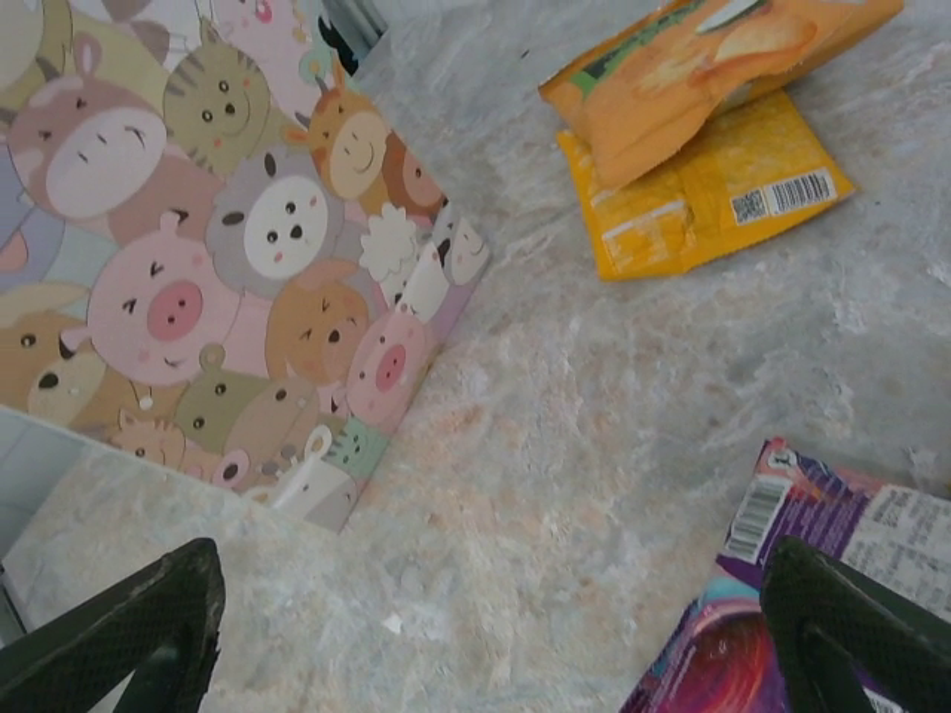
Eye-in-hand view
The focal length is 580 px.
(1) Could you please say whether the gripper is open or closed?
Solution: It is open.
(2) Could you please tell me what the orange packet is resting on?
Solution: The orange packet is resting partly on top of a yellow packet.
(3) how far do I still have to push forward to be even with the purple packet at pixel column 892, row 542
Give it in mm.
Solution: about 73 mm
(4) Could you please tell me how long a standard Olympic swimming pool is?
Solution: A standard Olympic swimming pool is 50 metres long.
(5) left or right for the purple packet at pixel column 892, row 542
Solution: right
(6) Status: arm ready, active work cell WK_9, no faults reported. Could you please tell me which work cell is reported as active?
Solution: Work cell WK_9.
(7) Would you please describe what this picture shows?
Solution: A gripper is over a mottled grey stone-like surface with a cartoon-animal-patterned object on the left, orange and yellow packets at the top right, and a purple packet at the lower right.
